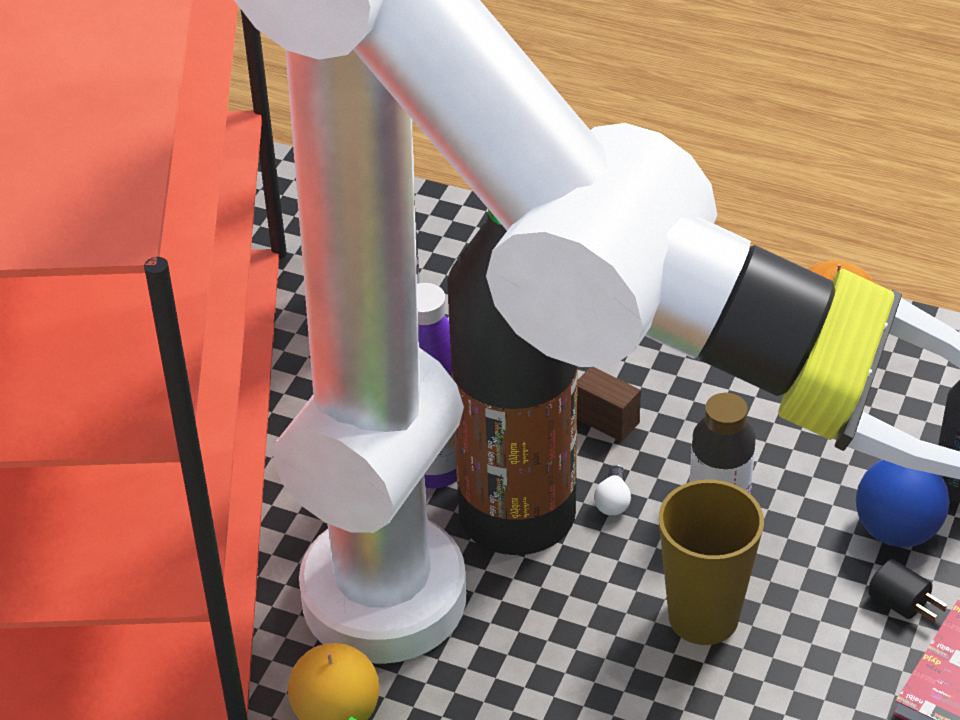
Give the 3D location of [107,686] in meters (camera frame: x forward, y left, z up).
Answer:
(1.477, 0.259, -0.227)

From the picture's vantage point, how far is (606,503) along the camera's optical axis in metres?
1.57

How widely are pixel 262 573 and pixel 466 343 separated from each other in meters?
0.26

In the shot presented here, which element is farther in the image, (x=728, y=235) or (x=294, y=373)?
(x=294, y=373)

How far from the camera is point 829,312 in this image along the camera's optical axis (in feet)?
3.66

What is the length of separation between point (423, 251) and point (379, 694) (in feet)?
1.51

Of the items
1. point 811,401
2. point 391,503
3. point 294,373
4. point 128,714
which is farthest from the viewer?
point 294,373

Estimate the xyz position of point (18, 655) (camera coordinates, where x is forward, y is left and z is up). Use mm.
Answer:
(1498, 326, -208)

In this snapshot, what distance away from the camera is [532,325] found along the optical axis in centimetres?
112.8

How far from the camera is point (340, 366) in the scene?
131.7cm

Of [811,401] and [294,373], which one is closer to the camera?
[811,401]

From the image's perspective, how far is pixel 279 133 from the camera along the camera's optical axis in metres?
3.17

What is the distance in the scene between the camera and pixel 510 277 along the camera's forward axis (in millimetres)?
1111

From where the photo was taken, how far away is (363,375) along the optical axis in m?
1.32

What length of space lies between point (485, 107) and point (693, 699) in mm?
536

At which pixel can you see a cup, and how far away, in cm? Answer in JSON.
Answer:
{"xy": [708, 579], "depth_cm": 143.3}

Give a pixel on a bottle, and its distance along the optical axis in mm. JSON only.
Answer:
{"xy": [508, 418], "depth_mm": 1457}

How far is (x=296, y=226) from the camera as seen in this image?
5.990 ft

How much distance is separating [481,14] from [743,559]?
478mm
